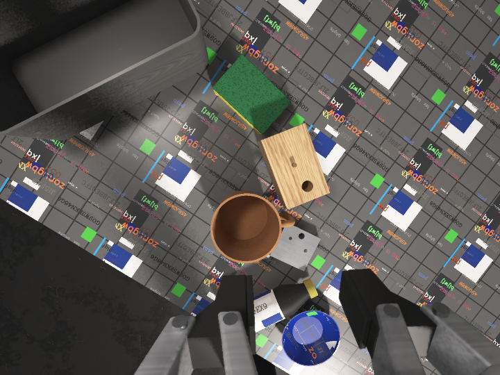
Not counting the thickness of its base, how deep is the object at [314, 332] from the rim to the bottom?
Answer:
2 cm
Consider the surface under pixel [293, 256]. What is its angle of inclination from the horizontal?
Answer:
0 deg
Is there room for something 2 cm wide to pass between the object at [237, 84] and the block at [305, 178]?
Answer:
no
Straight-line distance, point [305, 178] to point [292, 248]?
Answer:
13 cm
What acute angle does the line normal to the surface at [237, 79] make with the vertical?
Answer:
0 deg
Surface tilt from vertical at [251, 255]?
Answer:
4 deg
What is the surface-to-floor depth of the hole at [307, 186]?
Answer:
3 cm
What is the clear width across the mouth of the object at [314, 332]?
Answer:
10 cm
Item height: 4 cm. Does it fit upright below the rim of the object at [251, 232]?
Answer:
yes
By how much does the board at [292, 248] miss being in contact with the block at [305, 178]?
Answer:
3 cm
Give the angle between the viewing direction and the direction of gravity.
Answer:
7 deg
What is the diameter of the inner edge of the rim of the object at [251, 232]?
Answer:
9 cm
